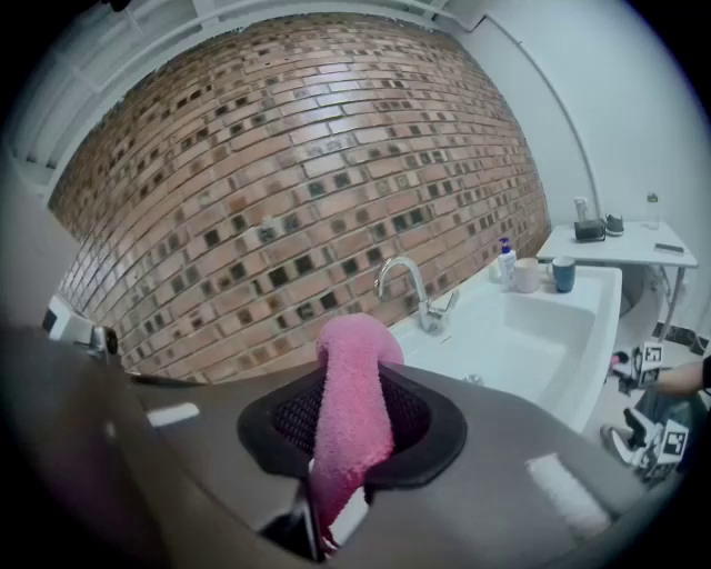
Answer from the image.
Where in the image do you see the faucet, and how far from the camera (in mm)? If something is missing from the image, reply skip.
429,316, 452 millimetres
